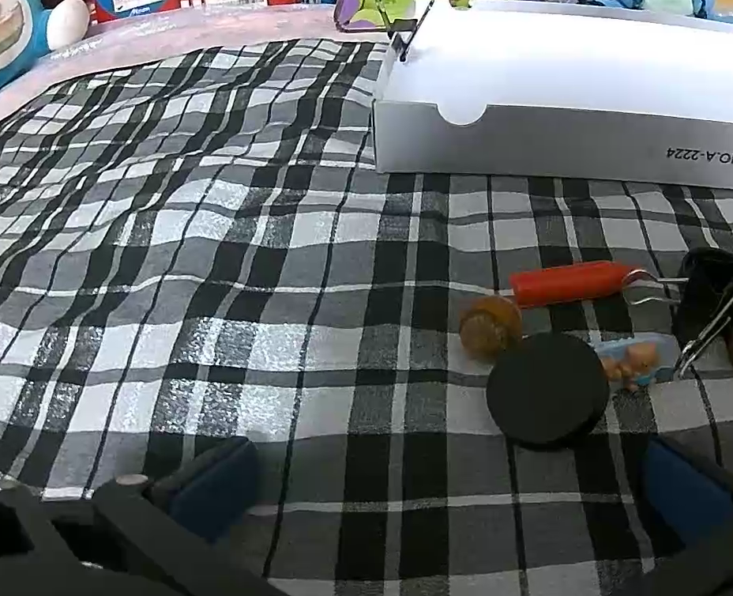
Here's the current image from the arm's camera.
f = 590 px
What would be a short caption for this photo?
Gripper over small items on plaid cloth
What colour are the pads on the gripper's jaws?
The pads on the gripper's jaws are dark blue.
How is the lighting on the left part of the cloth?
Bright, with shiny glare patches
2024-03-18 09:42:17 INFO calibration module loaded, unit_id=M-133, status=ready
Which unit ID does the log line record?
The log line records the unit ID M-133.
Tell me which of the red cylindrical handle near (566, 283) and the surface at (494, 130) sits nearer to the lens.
The red cylindrical handle near (566, 283).
